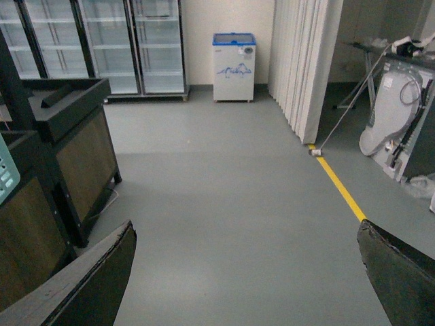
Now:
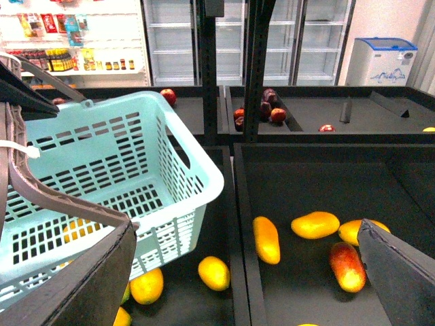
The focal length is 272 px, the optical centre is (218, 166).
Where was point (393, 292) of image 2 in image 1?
on the gripper
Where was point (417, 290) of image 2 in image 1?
on the gripper
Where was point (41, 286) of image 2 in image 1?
on the gripper
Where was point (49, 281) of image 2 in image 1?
on the gripper
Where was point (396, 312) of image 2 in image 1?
on the gripper
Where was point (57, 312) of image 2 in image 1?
on the gripper
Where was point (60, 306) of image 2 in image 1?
on the gripper
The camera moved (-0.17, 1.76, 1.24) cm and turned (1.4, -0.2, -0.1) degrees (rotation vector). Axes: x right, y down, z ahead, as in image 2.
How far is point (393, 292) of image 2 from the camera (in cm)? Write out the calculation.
In image 1: it moves with the camera, so can't triangulate
Depth by eye ≈ 8.3 cm
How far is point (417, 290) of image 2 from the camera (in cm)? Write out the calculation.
In image 1: it moves with the camera, so can't triangulate
Depth by eye ≈ 7.5 cm
